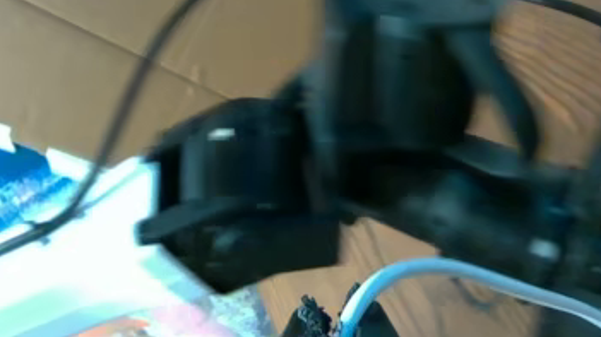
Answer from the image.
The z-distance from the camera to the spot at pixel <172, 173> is 25.3 cm.
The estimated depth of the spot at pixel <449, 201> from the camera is 23.4 cm.
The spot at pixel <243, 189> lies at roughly 22.6 cm from the camera.
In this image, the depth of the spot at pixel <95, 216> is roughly 25.1 cm.
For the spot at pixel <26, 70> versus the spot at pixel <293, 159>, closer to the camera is the spot at pixel <293, 159>.
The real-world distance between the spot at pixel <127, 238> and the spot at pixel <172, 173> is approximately 3.6 cm.
